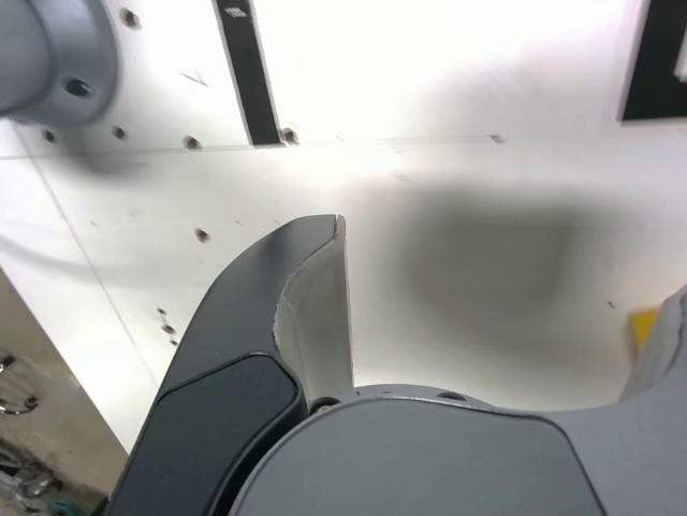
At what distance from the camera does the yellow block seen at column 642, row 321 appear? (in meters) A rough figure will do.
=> The yellow block seen at column 642, row 321 has a depth from the camera of 0.24 meters.
